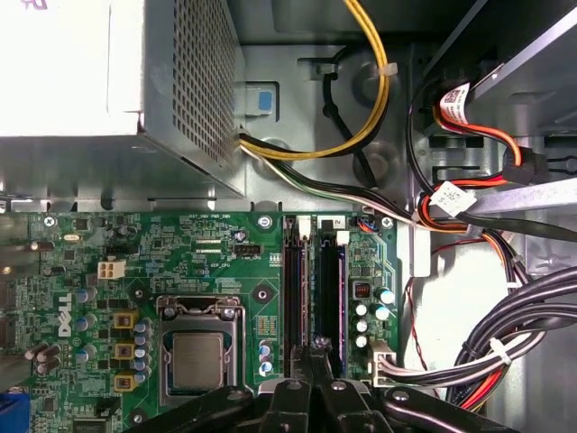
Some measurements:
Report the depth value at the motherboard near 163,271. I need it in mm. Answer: 216 mm, roughly.
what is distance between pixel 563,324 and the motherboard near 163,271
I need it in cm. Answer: I get 20.3 cm.
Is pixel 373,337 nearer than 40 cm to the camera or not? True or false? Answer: True.
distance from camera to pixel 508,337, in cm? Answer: Somewhere near 16.0 cm.
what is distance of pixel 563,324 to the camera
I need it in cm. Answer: Approximately 14.8 cm.
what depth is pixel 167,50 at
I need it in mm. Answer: Maybe 90 mm.
